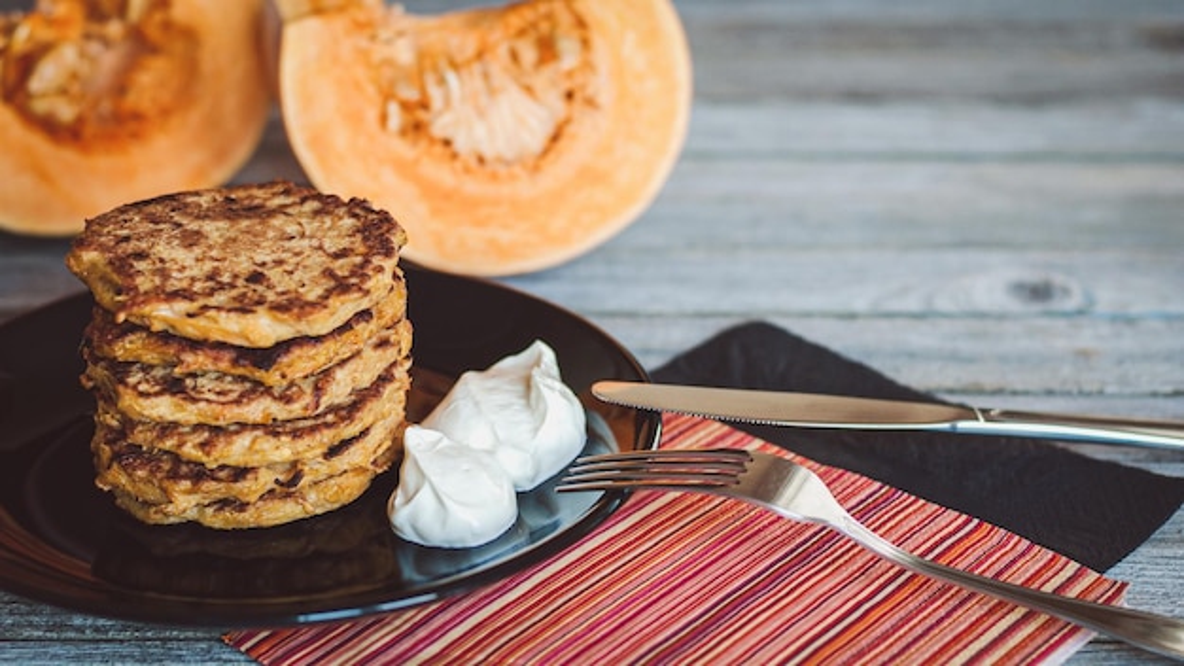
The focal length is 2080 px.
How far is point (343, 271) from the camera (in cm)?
53.8
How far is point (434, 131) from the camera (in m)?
0.731
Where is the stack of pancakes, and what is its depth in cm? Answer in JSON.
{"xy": [244, 354], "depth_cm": 51.8}
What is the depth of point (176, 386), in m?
0.519
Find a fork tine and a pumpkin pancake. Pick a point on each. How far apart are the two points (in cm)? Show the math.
Fork tine: pixel (657, 470), depth ≈ 54.1 cm
Pumpkin pancake: pixel (241, 263), depth ≈ 53.8 cm
Offset in the image plane ≈ 12.0 cm
Depth offset = 54.1 − 53.8 = 0.3 cm
Distance = √(offset in the image plane² + depth offset²) = √(12.0² + 0.3²) = 12.0 cm
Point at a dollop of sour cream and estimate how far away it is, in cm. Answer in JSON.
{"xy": [487, 451], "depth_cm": 54.5}
